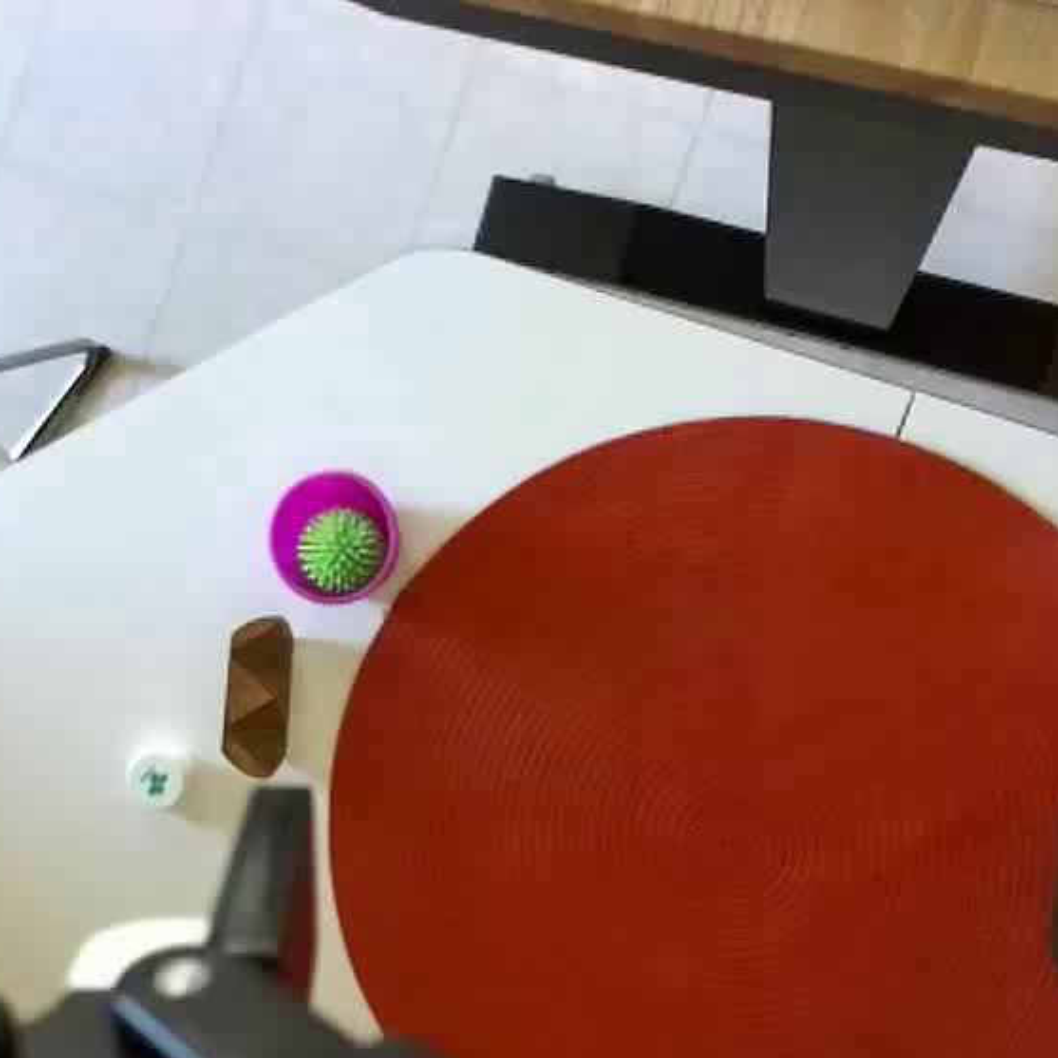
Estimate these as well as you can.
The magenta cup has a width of 5.9 cm.
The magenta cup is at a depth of 61.3 cm.
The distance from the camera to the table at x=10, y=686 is 68.9 cm.
